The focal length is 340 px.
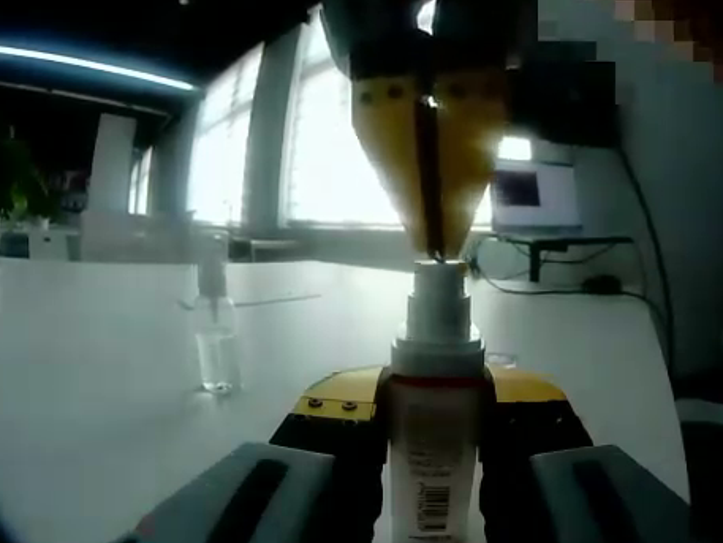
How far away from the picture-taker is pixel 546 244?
2.460ft

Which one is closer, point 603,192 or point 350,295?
point 350,295

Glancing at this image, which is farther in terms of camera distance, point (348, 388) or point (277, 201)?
point (277, 201)

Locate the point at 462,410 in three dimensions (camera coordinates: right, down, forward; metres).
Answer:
(0.027, 0.041, 0.088)

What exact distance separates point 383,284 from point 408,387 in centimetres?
76.5

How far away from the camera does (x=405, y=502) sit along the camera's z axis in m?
0.099

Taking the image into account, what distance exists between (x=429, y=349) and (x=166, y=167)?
5.615m

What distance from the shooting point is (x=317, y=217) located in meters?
2.118

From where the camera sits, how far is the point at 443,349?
89 millimetres

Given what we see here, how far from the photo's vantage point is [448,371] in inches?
3.48

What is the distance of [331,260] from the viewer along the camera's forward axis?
80.34 inches

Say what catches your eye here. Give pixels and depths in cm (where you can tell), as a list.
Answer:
- clear cover [215, 341]
- white table [62, 396]
- white pump bottle [429, 447]: 9.2 cm
- small lit monitor [535, 192]: 92.6 cm

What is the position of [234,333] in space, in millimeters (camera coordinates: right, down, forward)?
(-96, 48, 242)

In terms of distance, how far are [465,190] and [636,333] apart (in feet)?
1.331

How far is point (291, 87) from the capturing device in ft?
7.554

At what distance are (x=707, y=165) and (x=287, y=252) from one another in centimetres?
215.7

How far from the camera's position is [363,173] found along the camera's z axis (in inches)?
72.54

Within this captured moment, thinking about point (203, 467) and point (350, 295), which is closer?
point (203, 467)
